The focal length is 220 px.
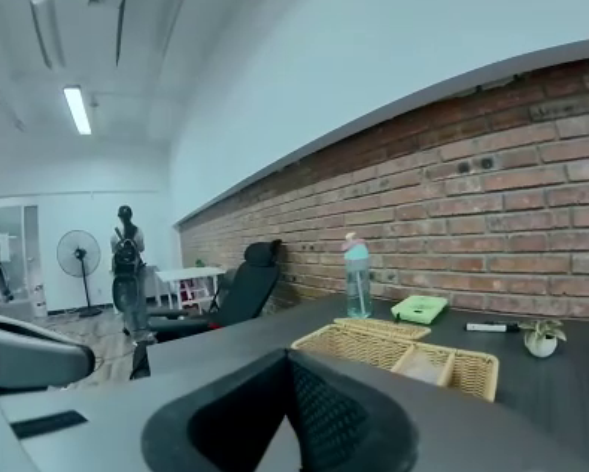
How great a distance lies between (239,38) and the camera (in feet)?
4.790

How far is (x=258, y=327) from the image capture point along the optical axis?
2.262 ft

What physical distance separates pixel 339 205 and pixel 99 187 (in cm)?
449.5

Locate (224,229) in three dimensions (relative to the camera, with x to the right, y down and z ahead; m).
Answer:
(-0.690, -0.068, 2.168)

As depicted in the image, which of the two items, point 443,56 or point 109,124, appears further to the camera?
point 109,124

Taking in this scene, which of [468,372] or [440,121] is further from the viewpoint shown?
[440,121]

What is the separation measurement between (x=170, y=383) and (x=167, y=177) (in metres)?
4.596

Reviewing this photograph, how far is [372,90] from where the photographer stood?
26.89 inches

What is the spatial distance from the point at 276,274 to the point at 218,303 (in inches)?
48.25

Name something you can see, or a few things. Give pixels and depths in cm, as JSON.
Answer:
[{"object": "person", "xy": [127, 262], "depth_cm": 231.7}]

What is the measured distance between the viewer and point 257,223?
162.7 cm

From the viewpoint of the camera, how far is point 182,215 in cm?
311.0

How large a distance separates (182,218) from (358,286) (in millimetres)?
3185

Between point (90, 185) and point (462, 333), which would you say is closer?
point (462, 333)

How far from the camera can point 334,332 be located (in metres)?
0.445

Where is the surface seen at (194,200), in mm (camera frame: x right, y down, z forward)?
(-1163, -412, 2495)

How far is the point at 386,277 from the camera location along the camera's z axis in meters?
0.844

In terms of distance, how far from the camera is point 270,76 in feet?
3.778
